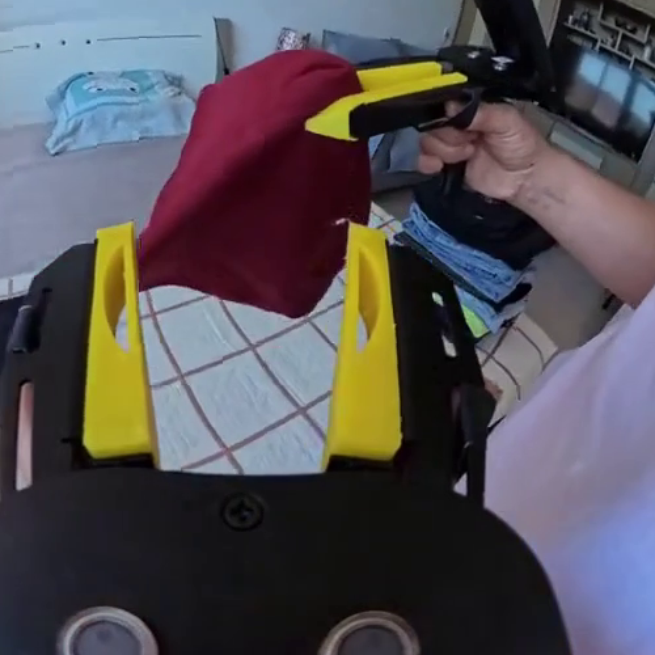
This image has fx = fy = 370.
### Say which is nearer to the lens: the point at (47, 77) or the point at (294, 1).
point at (47, 77)

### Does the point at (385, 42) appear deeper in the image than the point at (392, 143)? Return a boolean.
true

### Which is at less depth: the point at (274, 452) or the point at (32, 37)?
point at (274, 452)

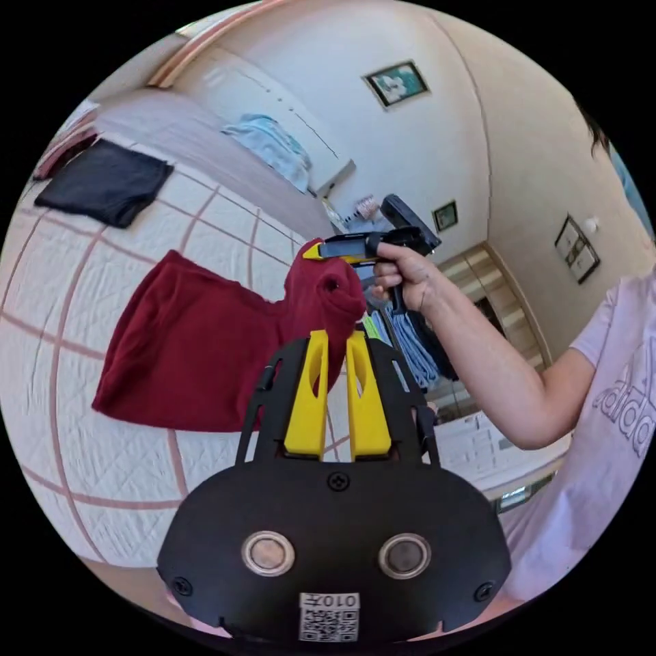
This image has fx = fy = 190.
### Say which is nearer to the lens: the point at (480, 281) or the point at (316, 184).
point at (316, 184)

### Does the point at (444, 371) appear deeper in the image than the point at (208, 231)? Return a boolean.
true

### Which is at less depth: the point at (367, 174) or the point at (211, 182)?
point at (211, 182)

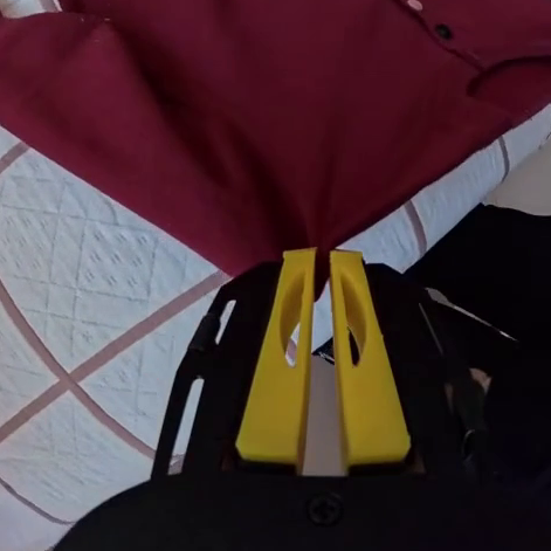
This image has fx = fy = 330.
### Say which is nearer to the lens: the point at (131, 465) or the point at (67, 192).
point at (67, 192)

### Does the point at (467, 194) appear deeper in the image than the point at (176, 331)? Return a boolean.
true

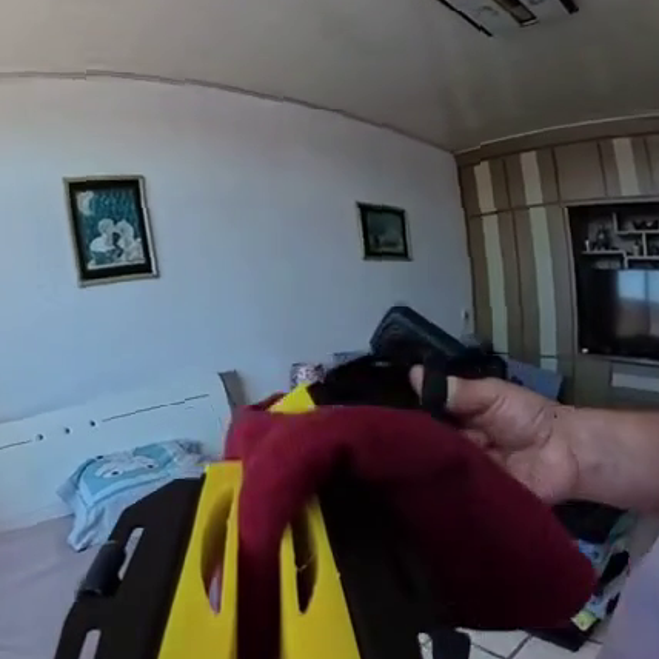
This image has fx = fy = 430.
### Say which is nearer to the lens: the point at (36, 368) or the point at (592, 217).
point at (36, 368)

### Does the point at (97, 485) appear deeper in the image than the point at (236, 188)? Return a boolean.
false

